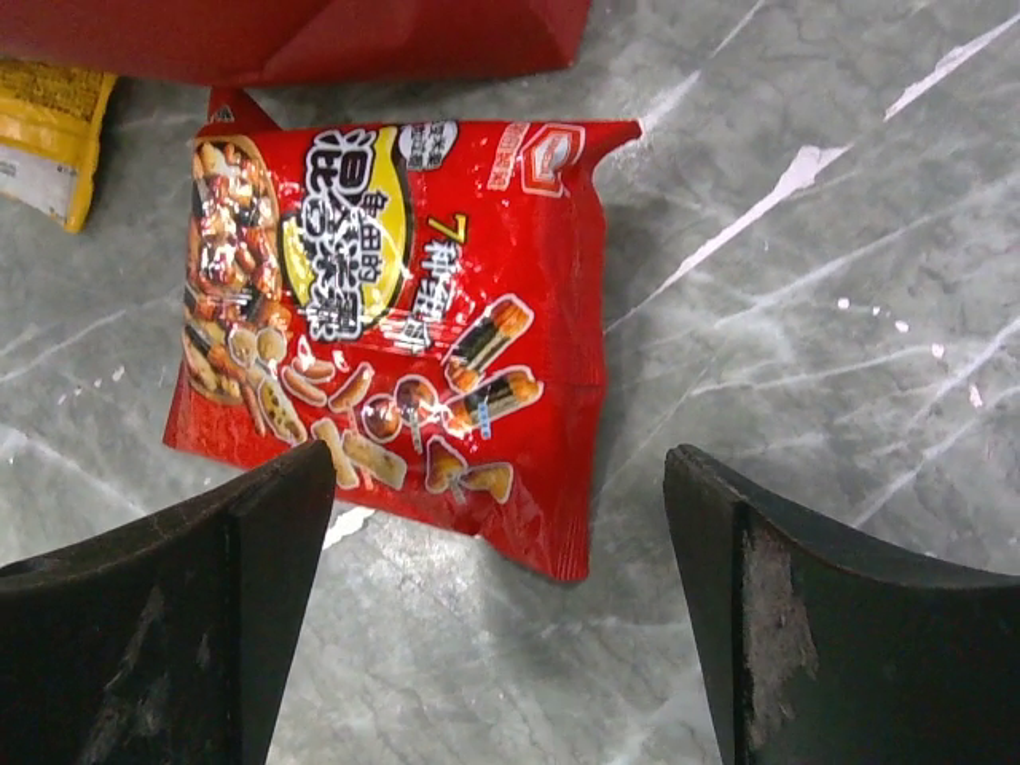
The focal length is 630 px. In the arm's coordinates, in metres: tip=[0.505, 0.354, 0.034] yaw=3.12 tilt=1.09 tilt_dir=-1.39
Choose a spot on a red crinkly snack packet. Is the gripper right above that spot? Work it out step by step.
Red crinkly snack packet: at (394, 287)
Going straight down, the gripper lands at: (508, 448)
Gap right in the image ≈ -0.024 m
Gap up in the image ≈ 0.037 m
Image right, in the arm's axes = (cos(yaw), sin(yaw)) = (cos(3.12), sin(3.12)) = (-1.000, 0.022)
Image up, in the arm's axes = (-sin(yaw), cos(yaw)) = (-0.022, -1.000)
Move = gap right × image right + gap up × image up = -0.024 × (-1.000, 0.022) + 0.037 × (-0.022, -1.000) = (0.023, -0.038) m
Target = tip + move = (0.505, 0.354) + (0.023, -0.038) = (0.528, 0.316) m
Distance to move = √(0.023² + (-0.038)²) = 0.044 m
Lined up (within 0.02 m)? 0.044 ≥ 0.02, so no
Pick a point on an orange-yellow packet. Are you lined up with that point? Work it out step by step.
Orange-yellow packet: at (51, 104)
Going straight down, the gripper lands at: (508, 448)
Gap right in the image ≈ -0.188 m
Gap up in the image ≈ 0.133 m
Image right, in the arm's axes = (cos(yaw), sin(yaw)) = (cos(3.12), sin(3.12)) = (-1.000, 0.022)
Image up, in the arm's axes = (-sin(yaw), cos(yaw)) = (-0.022, -1.000)
Move = gap right × image right + gap up × image up = -0.188 × (-1.000, 0.022) + 0.133 × (-0.022, -1.000) = (0.185, -0.137) m
Target = tip + move = (0.505, 0.354) + (0.185, -0.137) = (0.690, 0.217) m
Distance to move = √(0.185² + (-0.137)²) = 0.230 m
Lined up (within 0.02 m)? 0.230 ≥ 0.02, so no
